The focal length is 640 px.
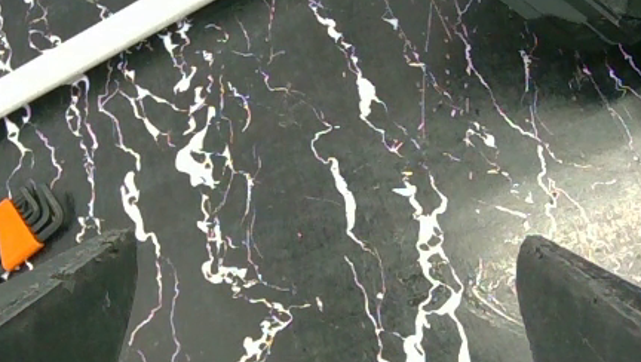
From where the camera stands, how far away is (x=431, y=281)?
0.367 metres

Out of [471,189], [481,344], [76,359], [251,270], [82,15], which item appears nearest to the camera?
[76,359]

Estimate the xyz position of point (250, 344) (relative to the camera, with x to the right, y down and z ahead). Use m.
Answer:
(-0.042, 0.099, 0.392)

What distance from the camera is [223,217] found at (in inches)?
16.60

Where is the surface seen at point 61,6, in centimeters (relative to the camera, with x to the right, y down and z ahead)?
(-21.1, -14.2, 52.3)

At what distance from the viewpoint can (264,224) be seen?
0.410 m

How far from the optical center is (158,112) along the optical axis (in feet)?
1.514

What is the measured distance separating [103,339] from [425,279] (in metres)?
0.261

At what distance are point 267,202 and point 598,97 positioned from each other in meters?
0.209

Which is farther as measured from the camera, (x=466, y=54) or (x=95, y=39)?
(x=95, y=39)

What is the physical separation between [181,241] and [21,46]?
23.5 cm

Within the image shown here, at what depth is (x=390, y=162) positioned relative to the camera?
1.293 feet

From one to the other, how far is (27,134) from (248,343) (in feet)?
0.817

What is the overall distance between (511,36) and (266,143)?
0.557 feet

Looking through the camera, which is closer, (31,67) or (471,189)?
(471,189)

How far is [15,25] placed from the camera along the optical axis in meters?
0.534

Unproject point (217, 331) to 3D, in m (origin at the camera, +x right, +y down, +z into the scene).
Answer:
(-0.064, 0.093, 0.401)

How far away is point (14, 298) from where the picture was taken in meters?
0.101

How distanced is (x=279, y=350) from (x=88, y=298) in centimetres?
27.5

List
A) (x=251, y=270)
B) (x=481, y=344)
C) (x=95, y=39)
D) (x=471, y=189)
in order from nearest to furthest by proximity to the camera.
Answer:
(x=481, y=344) → (x=471, y=189) → (x=251, y=270) → (x=95, y=39)

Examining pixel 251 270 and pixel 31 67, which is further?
pixel 31 67

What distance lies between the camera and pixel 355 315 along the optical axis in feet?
1.232

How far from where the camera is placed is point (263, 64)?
0.444m
